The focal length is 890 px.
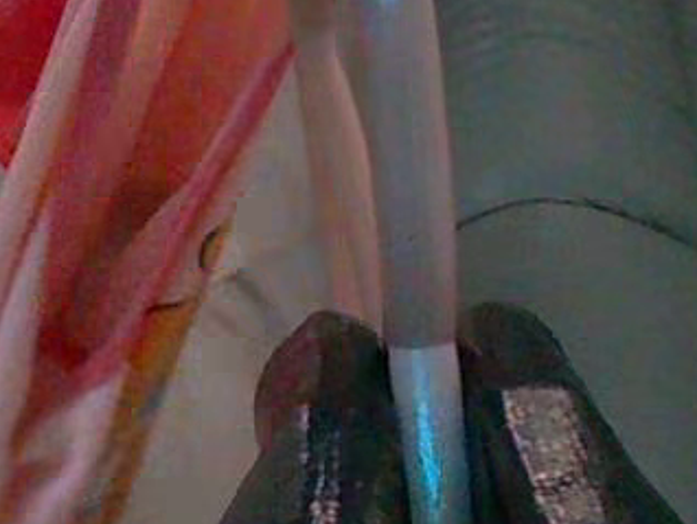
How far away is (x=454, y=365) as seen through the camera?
0.08m

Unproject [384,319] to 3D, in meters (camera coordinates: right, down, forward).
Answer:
(0.003, 0.005, 0.082)

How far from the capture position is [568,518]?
63 millimetres

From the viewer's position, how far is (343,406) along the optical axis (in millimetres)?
72

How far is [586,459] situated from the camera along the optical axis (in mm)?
67

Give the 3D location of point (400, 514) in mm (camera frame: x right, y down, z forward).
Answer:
(4, 19, 66)

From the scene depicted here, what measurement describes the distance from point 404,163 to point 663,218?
21.96 inches

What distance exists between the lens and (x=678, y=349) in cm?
55.6

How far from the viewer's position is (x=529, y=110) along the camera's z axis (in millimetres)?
615

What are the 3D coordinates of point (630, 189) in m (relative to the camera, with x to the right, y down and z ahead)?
(0.188, -0.048, 0.594)

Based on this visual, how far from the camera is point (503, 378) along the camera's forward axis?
75 mm

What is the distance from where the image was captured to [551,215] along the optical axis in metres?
0.57

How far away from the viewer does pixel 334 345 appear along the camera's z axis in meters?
0.08

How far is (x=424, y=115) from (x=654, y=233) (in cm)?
54.4
